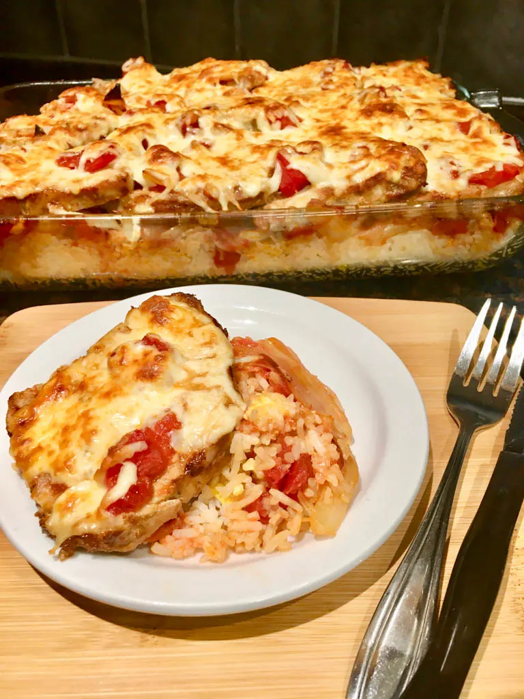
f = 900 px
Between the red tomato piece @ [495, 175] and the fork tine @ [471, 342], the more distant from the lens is the red tomato piece.
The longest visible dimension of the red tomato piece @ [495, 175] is 33 millimetres.
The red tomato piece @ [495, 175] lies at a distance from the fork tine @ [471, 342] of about 156 millimetres.
